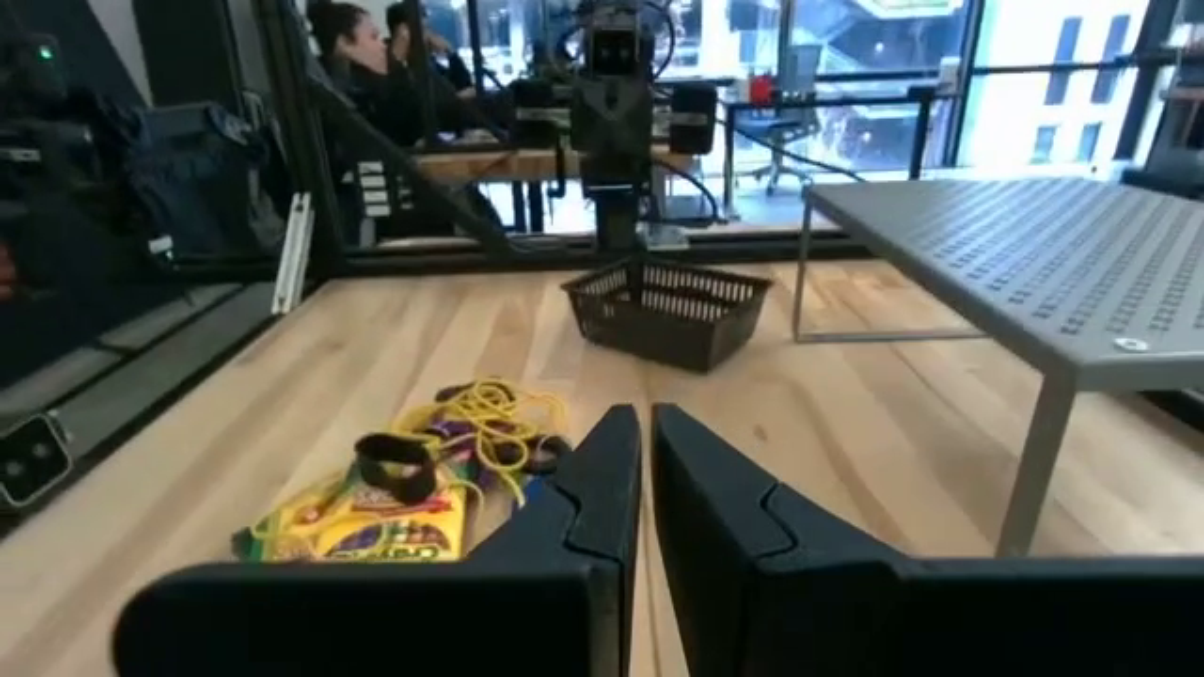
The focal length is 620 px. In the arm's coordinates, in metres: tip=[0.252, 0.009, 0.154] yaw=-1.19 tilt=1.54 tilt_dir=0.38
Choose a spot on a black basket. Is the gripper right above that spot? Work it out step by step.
Black basket: at (663, 311)
Where the gripper would land: below the image
Offset right in the image ≈ 0.031 m
Offset up in the image ≈ 0.372 m
Image right, in the arm's axes = (cos(yaw), sin(yaw)) = (cos(-1.19), sin(-1.19)) = (0.372, -0.928)
Image up, in the arm's axes = (-sin(yaw), cos(yaw)) = (0.928, 0.372)
Move = offset right × image right + offset up × image up = 0.031 × (0.372, -0.928) + 0.372 × (0.928, 0.372) = (0.357, 0.110) m
Target = tip + move = (0.252, 0.009) + (0.357, 0.110) = (0.609, 0.119) m
Distance to move = √(0.357² + 0.110²) = 0.374 m
Lined up (within 0.02 m)? 0.374 ≥ 0.02, so no
